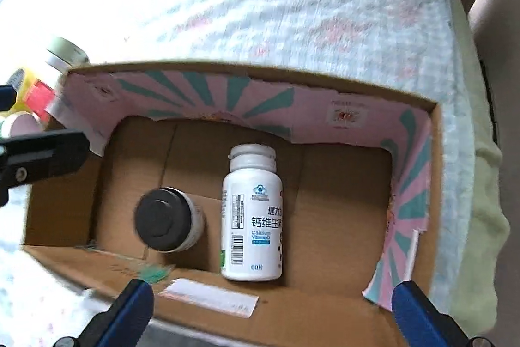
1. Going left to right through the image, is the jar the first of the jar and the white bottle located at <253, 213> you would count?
yes
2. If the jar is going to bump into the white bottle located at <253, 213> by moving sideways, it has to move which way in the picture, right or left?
right
